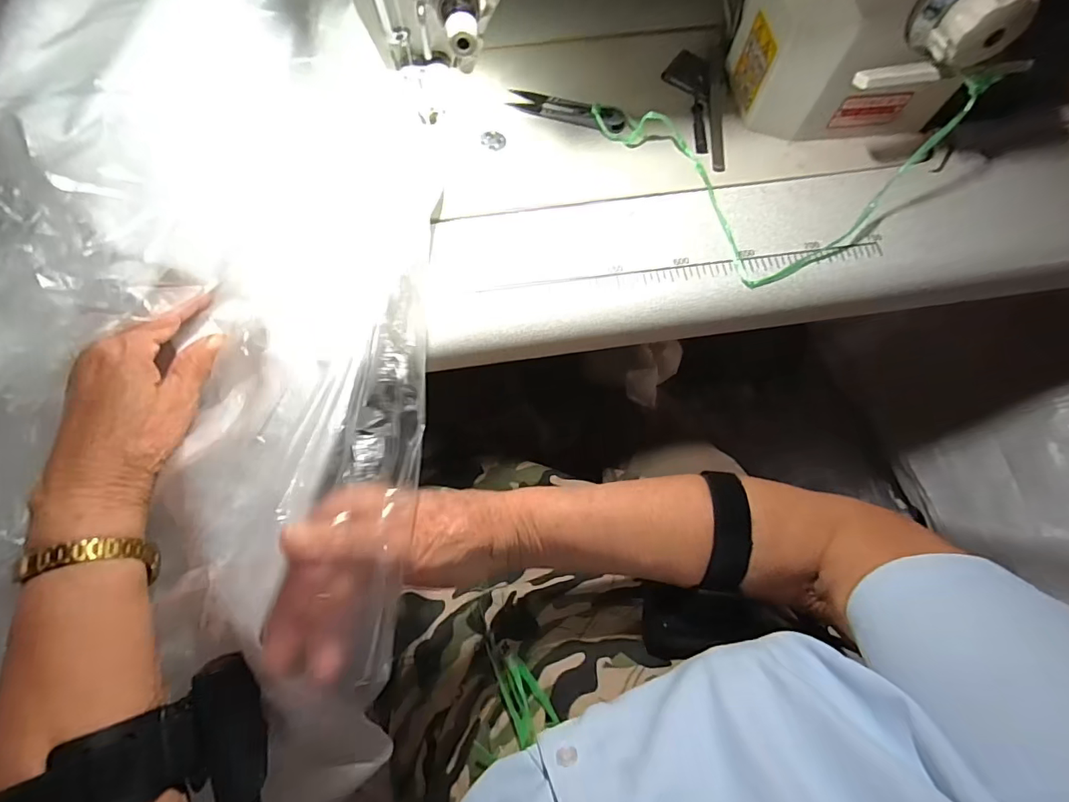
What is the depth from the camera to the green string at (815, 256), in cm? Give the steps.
Opposite edges: (590, 115), (1001, 79)
True size parallel to the image plane ≈ 31.6 cm
Size in the image = √((1001 - 590)² + (115 - 79)²) = 413 px
Focal length ≈ 490 px
Depth = focal length · true size / size in the image = 490 · 31.6 / 413 = 37.5 cm
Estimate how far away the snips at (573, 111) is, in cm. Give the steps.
Opposite edges: (507, 102), (626, 124)
True size parallel to the image plane ≈ 10.2 cm
Size in the image = √((626 - 507)² + (124 - 102)²) = 121 px
Depth = focal length · true size / size in the image = 490 · 10.2 / 121 = 41.3 cm
